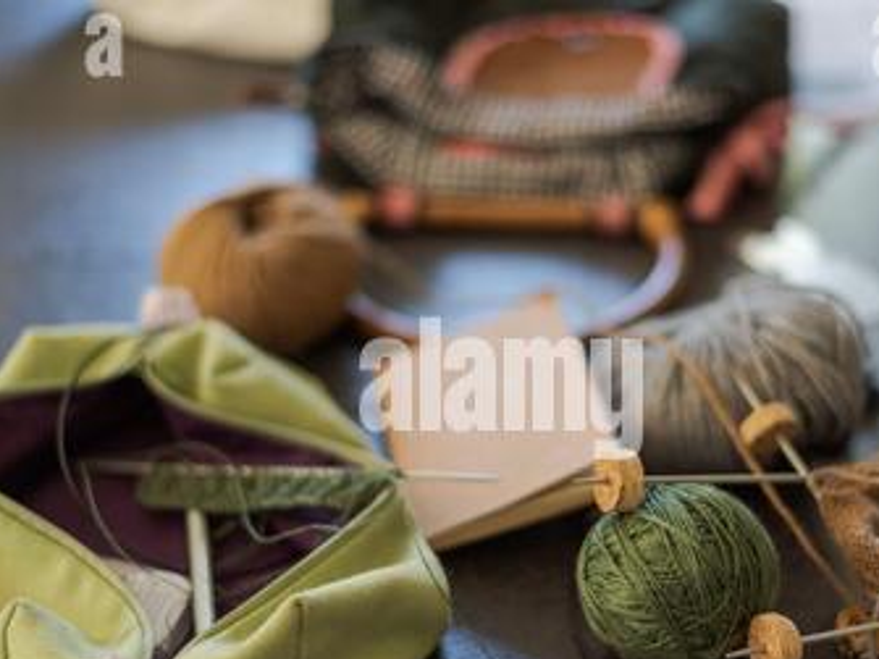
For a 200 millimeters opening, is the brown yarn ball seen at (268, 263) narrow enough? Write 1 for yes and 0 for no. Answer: 1
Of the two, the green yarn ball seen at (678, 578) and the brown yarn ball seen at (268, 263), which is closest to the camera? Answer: the green yarn ball
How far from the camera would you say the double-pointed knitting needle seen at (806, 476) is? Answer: 819 millimeters
